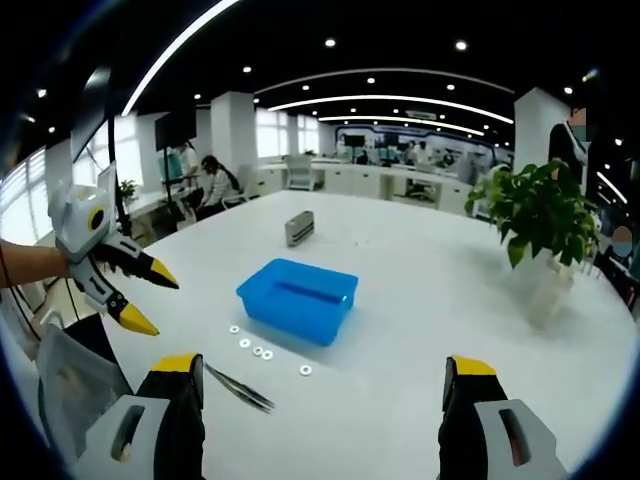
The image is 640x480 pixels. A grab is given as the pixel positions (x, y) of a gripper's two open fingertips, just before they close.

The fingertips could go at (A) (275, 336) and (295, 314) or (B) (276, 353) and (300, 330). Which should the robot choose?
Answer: A

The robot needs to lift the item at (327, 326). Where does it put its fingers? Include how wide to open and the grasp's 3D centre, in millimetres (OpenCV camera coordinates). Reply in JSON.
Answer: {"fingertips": [[325, 317], [353, 326]], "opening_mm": 42, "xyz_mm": [24, 93, 289]}

